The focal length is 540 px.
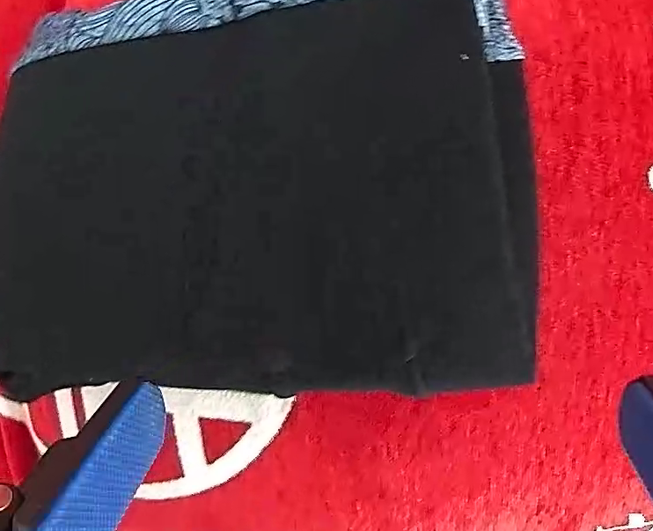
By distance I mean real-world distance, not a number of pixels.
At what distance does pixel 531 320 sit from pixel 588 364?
0.085m

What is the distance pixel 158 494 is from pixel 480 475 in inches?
7.95

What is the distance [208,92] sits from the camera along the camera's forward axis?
0.235 metres

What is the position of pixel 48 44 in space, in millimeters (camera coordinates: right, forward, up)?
(-156, 252, 116)

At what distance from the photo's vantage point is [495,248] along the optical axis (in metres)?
0.193

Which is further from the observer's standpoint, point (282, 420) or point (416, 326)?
point (282, 420)

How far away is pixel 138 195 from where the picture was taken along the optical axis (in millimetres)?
238

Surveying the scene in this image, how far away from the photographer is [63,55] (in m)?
0.251

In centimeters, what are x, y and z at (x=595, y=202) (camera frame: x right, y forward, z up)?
(13.7, 25.1, 3.1)

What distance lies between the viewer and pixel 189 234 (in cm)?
23.1

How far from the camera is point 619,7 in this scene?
25.7cm

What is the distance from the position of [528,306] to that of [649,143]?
0.444 feet

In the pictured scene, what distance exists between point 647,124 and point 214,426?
29.4 cm

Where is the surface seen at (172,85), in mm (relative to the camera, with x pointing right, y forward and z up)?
(-75, 239, 83)

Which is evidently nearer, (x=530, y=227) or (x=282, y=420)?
(x=530, y=227)

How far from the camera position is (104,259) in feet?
0.787

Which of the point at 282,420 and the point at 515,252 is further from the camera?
the point at 282,420

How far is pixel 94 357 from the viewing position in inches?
9.35

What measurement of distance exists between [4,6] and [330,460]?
47.7cm

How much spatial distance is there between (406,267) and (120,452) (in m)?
0.126

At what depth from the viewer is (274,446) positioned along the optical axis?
0.291 meters
